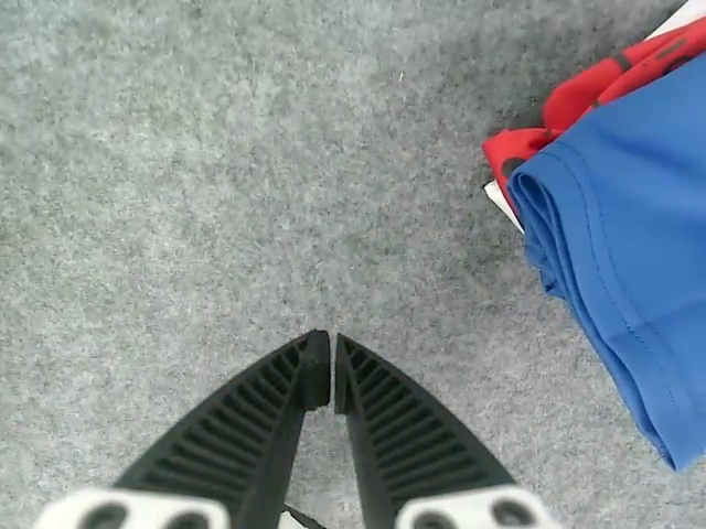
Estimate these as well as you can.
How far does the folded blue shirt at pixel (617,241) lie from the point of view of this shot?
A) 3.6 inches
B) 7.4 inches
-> B
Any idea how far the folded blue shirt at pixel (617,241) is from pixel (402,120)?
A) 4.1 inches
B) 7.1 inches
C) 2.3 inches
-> A
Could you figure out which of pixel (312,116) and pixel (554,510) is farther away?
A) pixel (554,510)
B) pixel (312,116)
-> A
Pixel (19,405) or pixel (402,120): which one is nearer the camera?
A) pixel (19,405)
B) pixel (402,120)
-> B
